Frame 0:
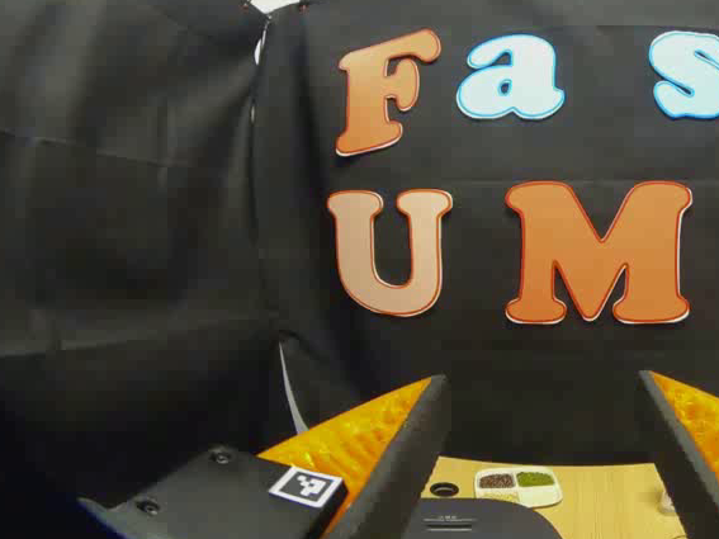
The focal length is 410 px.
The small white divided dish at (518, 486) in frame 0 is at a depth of 663 mm.
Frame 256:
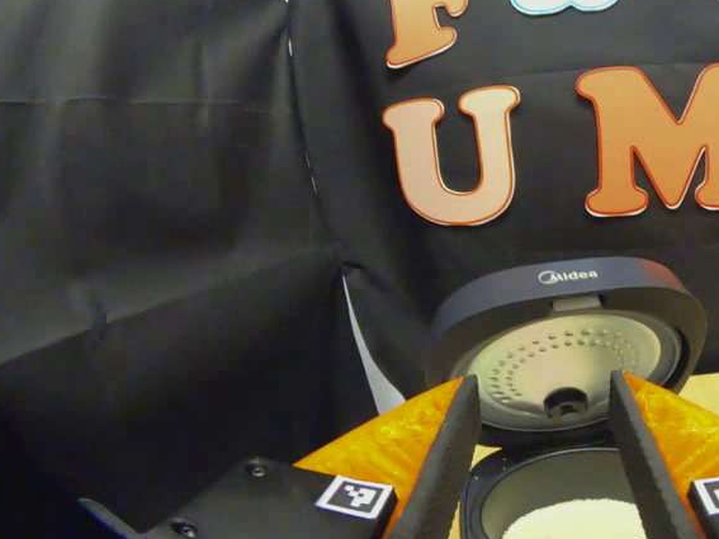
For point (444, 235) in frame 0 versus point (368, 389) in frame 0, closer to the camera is point (444, 235) in frame 0.
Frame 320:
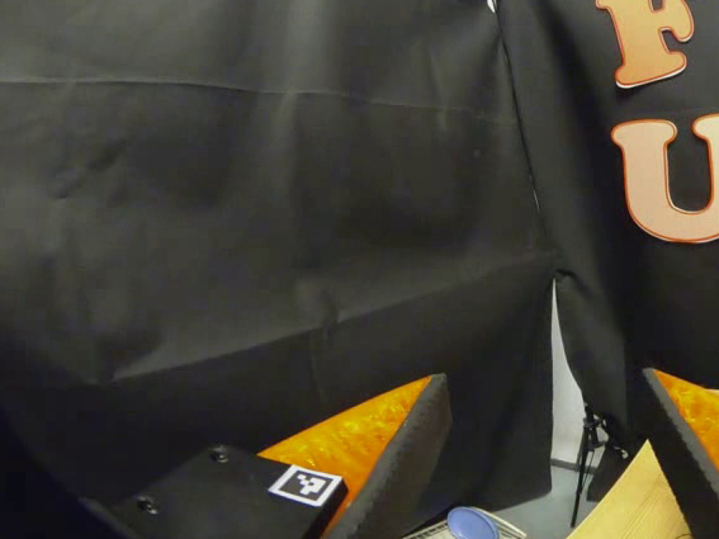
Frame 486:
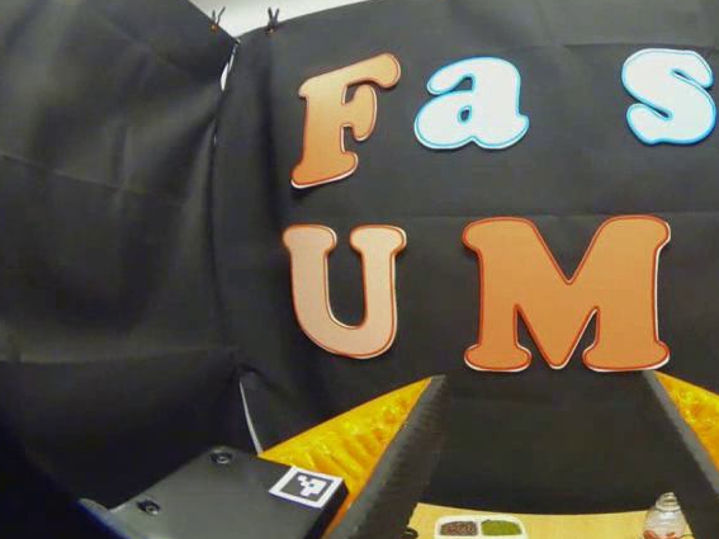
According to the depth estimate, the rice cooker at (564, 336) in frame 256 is 289 mm from the camera.
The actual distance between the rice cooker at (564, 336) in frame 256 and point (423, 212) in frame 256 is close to 702 mm.
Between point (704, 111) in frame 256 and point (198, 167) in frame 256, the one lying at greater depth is point (198, 167) in frame 256.
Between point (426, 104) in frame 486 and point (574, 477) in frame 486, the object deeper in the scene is point (426, 104) in frame 486.
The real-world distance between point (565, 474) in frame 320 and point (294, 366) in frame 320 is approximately 1452 mm.
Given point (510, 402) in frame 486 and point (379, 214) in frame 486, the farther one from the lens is point (379, 214) in frame 486.
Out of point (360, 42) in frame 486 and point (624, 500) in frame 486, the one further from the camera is point (360, 42) in frame 486.
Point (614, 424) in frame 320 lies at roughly 1092 mm from the camera.
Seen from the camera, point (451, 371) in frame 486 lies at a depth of 752 mm.
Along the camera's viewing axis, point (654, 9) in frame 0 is 510 mm out.
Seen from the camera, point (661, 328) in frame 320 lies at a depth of 823 mm.
